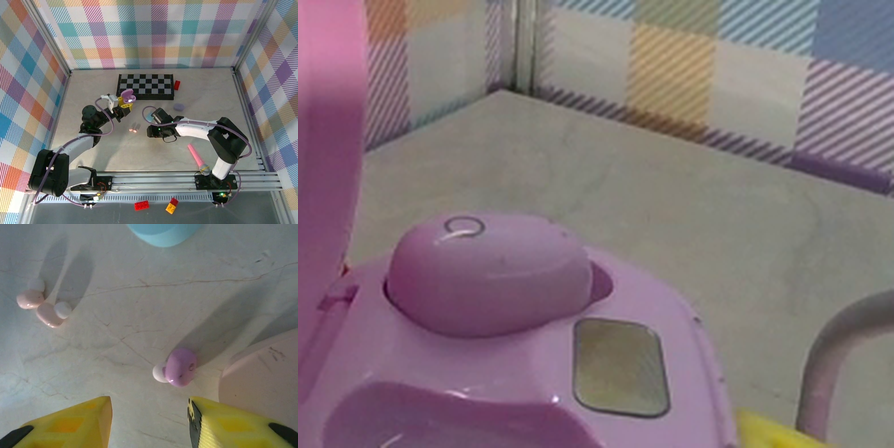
Input: What depth would a depth sensor at the camera report for pixel (x=433, y=282)?
Output: 8.7cm
Input: Which has more distance from the camera: pixel (x=838, y=72) or pixel (x=509, y=369)?
Output: pixel (x=838, y=72)
Input: What's the range from the camera to pixel (x=361, y=101)?
Output: 10.0cm
Input: What's the depth of pixel (x=630, y=12) in this frame?
Output: 88.0cm
